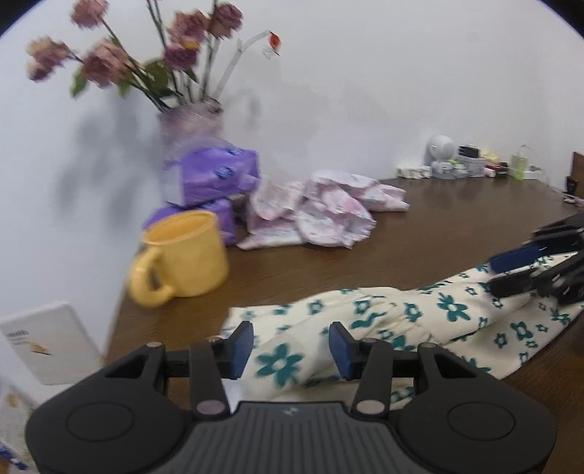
camera range to the cream garment at column 402, row 328:
18 cm
the yellow mug at column 186, row 255 observed depth:
29 cm
camera-nearest of pixel column 476, row 264 and the dark wooden tabletop at column 420, row 237:
pixel column 476, row 264
distance camera to pixel column 68, row 291:
57 cm
pixel column 393, row 101 distance from lens:
62 cm
estimated depth of pixel column 460, row 361:
8 cm
spatial distance the cream garment at column 402, row 328 to the yellow mug at column 186, row 255:
23 cm
